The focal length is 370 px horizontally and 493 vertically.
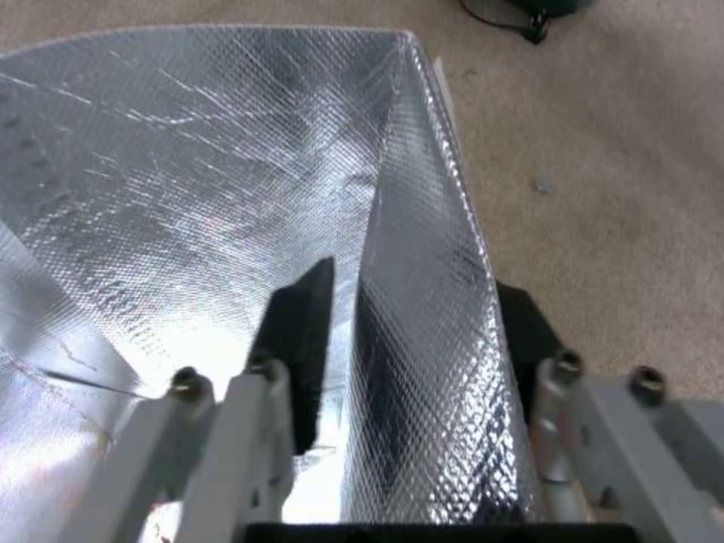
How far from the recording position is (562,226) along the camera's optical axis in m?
0.45

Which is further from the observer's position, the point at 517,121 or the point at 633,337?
the point at 517,121

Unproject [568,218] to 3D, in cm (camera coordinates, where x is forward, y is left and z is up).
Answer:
(46.1, -26.1, 5.3)

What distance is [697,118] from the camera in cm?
58.2

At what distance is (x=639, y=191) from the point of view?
1.622 feet

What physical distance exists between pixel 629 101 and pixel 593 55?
10.2 cm

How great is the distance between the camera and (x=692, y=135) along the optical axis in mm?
561

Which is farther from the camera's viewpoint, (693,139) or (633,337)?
(693,139)

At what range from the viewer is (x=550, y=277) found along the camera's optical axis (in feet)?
1.37

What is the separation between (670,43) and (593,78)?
0.22 meters

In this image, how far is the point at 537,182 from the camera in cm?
48.6

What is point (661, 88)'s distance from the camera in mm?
613

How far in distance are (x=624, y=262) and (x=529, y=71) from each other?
0.30 meters

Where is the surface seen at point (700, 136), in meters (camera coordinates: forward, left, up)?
(0.560, -0.524, 0.161)

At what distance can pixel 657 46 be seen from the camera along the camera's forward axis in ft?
2.21

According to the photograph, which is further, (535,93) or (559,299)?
(535,93)

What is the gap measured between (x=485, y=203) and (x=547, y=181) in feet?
0.33

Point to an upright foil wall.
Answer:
(423, 316)
